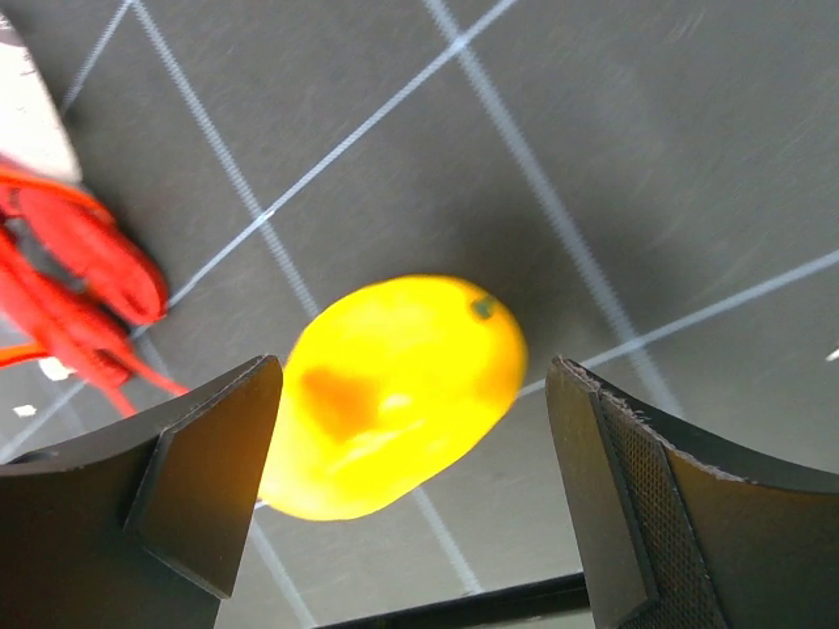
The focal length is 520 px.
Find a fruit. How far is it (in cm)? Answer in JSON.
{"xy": [409, 367], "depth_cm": 14.2}
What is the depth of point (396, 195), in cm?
18.2
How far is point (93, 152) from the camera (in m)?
0.25
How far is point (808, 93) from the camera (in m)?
0.13
